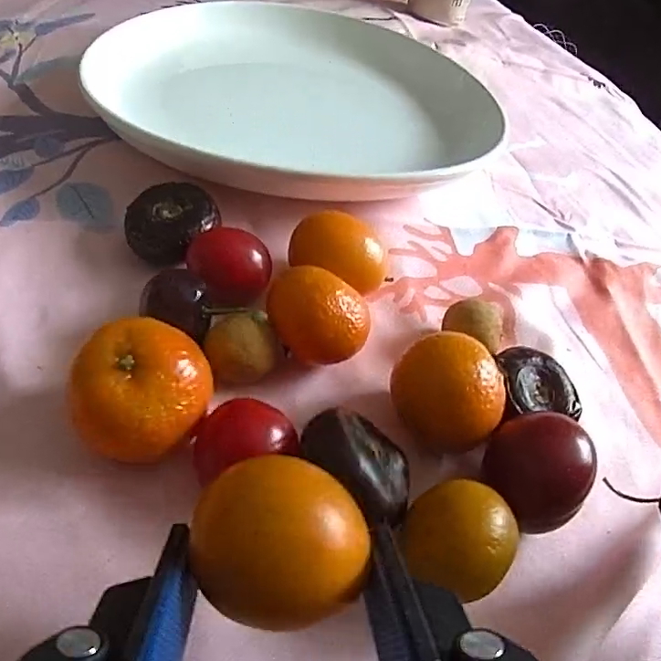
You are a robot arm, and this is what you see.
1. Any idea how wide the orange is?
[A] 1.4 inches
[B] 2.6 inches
[A]
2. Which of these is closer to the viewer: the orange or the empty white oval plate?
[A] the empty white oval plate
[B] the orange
[B]
